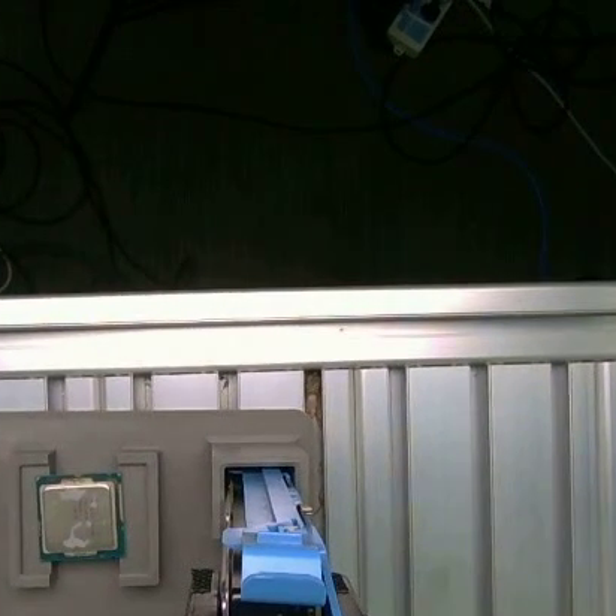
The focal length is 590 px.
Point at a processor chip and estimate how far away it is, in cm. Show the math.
Location: (79, 507)
Edges: (78, 477), (83, 559)
Apparent span = √((83 - 78)² + (559 - 477)²) = 82 px
Physical span ≈ 3.6 cm
Distance = focal length · physical span / apparent span = 590 · 3.6 / 82 = 25.9 cm
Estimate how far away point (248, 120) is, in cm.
109.6
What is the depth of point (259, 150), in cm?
109.7
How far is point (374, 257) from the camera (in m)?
1.105
